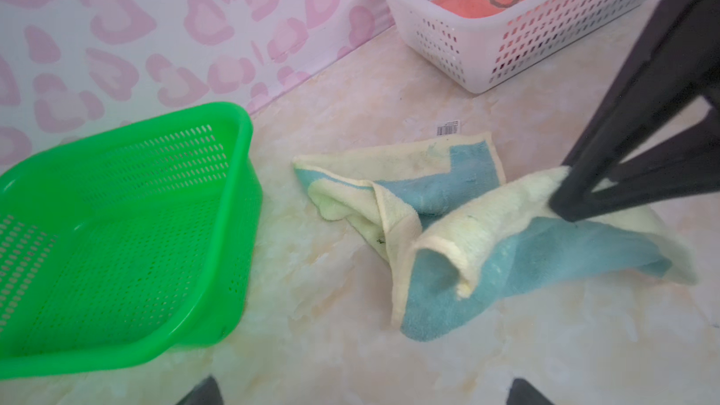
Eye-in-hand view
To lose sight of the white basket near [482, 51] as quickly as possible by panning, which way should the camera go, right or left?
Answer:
Left.
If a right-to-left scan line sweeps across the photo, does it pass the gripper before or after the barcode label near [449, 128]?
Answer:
After.
